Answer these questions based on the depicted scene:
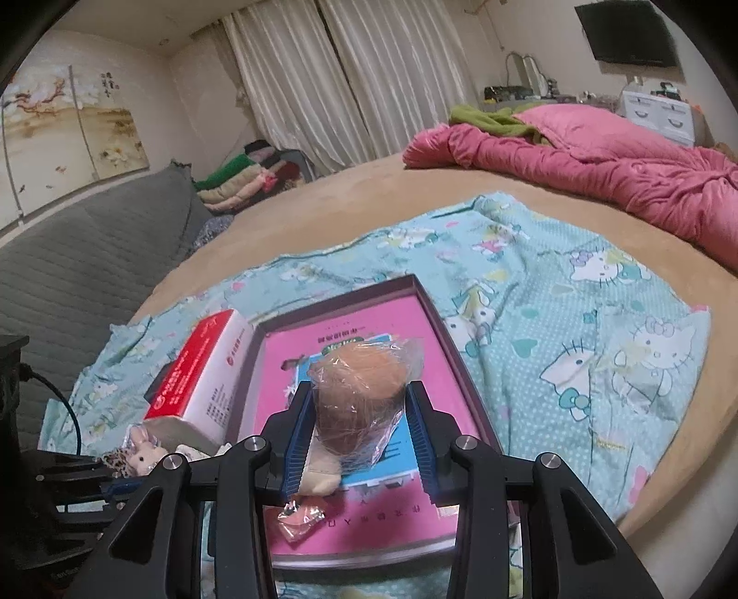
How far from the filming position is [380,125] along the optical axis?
2.34m

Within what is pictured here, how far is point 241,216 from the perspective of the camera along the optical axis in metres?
1.53

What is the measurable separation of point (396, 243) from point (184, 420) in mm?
449

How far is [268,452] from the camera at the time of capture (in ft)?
0.24

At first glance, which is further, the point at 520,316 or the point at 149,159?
the point at 149,159

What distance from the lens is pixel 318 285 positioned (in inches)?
19.59

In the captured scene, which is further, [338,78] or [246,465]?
[338,78]

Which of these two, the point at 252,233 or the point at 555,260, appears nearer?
the point at 555,260

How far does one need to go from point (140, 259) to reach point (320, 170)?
2.07 m

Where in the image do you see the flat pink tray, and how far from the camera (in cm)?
(467, 385), 22.1 cm

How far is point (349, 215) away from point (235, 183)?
140.5 cm

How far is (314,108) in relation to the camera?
7.155 ft

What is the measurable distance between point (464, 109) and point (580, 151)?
532 mm

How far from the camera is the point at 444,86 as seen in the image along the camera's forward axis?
2.15 meters

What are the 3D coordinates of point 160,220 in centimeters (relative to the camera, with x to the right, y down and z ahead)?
(-108.1, -50.4, 116.9)

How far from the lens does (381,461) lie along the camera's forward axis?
0.21m

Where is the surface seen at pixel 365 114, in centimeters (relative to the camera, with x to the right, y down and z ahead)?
(1.2, -196.2, 227.5)

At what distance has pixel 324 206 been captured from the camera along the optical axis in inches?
37.93
